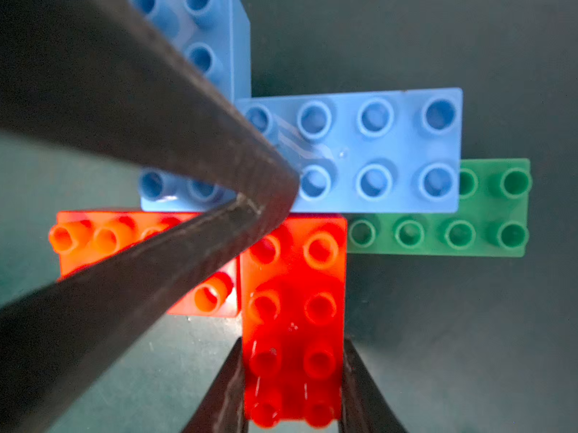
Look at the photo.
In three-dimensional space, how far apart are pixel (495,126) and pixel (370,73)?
5.7 cm.
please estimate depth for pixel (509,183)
8.2 cm.
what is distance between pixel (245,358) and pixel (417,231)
7.1 cm.
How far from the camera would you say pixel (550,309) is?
10.9 cm.
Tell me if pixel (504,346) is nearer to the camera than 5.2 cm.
No.
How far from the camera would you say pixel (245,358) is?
8.0 cm.
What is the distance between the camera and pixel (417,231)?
8.5 cm.
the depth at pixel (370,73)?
10.8 cm.
